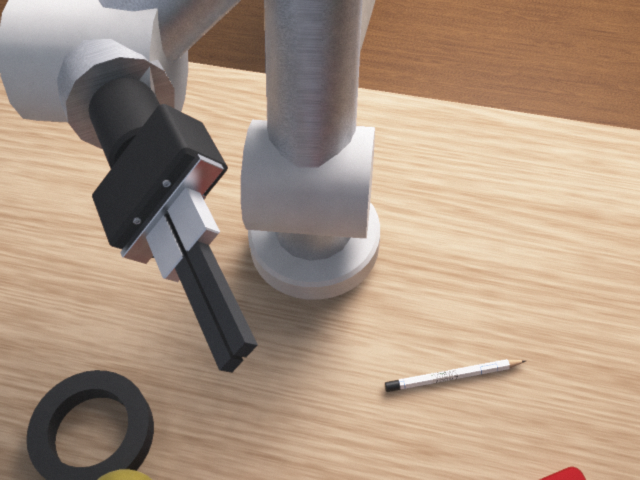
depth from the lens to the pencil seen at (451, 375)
29.2 inches
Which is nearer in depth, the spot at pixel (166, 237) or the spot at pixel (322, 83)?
The spot at pixel (166, 237)
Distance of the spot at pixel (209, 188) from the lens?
19.8 inches
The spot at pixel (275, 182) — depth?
27.1 inches
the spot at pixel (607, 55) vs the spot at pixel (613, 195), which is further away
The spot at pixel (607, 55)
